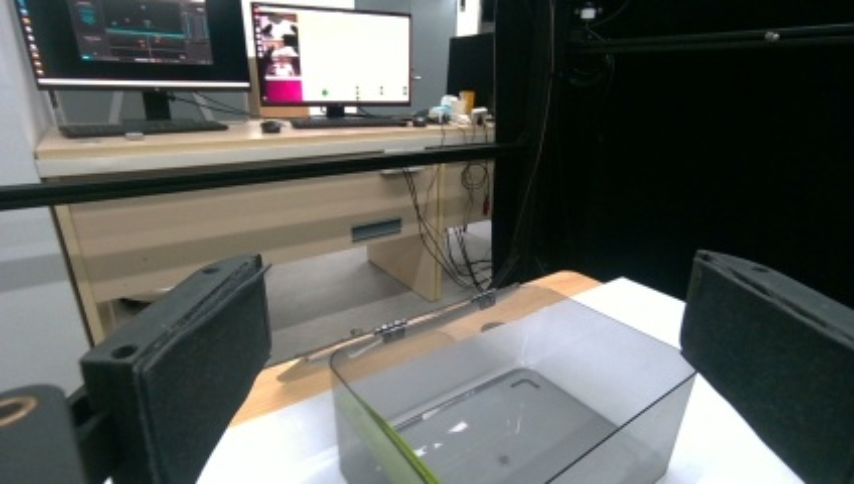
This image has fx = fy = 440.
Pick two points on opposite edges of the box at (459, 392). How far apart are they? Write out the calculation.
Physical size ~ 24.8 cm
Edge pixels: (335, 392), (689, 392)
Size in pixels = 689 - 335 = 354 px
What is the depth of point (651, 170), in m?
1.386
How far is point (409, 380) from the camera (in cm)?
38.6
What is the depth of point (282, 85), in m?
1.638
